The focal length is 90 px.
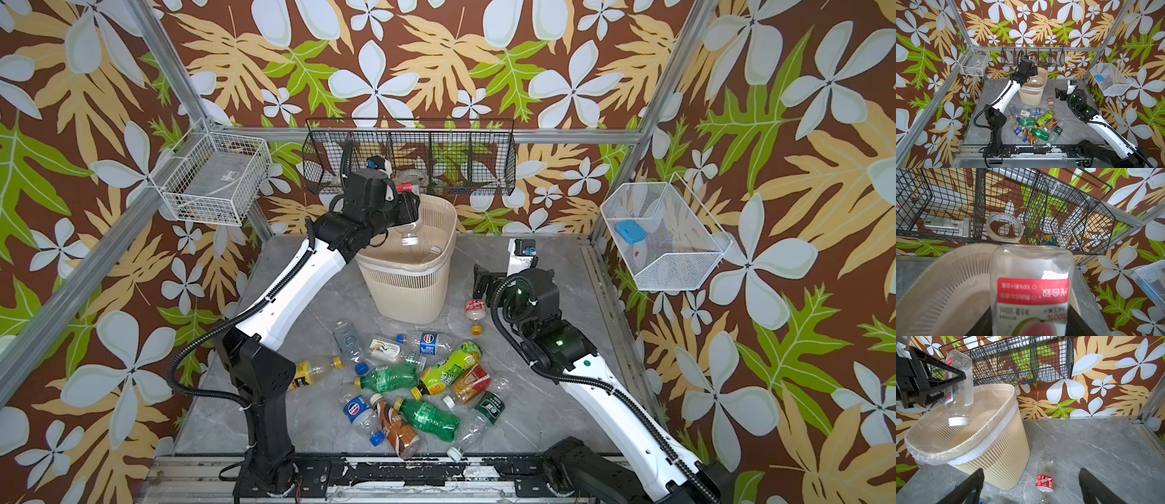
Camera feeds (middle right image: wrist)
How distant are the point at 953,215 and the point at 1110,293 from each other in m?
0.852

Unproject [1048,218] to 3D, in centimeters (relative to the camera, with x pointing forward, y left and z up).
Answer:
(36.6, -7.1, 11.7)

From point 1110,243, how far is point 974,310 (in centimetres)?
73.1

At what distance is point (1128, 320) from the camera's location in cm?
49.4

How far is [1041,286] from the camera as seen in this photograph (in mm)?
63

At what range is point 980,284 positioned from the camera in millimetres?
237

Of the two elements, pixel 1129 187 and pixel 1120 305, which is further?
pixel 1120 305

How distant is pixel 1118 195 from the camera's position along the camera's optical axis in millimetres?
335

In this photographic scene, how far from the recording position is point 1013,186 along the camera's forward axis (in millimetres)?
256

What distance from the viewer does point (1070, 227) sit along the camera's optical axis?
1.369 ft

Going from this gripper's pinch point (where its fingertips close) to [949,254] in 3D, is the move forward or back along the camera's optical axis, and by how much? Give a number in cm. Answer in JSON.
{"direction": "forward", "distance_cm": 4.8}

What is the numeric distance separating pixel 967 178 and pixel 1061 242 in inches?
17.26

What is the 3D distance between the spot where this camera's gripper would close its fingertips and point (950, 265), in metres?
0.141

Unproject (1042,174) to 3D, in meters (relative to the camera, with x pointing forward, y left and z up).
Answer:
(0.203, -0.026, 0.154)

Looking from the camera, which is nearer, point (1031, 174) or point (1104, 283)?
point (1031, 174)

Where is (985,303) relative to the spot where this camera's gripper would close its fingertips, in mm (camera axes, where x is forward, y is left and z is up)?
(156, 116, -80)

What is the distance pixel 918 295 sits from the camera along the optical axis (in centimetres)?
11.5

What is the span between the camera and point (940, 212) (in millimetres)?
277

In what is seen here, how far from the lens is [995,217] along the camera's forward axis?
24.9 cm

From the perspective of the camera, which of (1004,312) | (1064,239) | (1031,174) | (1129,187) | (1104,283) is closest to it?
(1004,312)

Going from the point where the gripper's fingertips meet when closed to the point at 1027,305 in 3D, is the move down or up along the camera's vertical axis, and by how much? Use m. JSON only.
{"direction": "up", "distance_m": 0.016}

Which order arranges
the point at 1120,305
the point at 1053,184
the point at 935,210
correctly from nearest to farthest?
the point at 1053,184, the point at 935,210, the point at 1120,305

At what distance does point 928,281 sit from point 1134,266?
76.6 cm

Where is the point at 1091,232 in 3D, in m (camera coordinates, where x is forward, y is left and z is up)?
(0.486, -0.316, 0.090)

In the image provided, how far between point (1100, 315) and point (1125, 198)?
22.53 inches

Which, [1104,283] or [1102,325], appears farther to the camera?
[1104,283]

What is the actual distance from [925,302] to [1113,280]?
30.87 inches
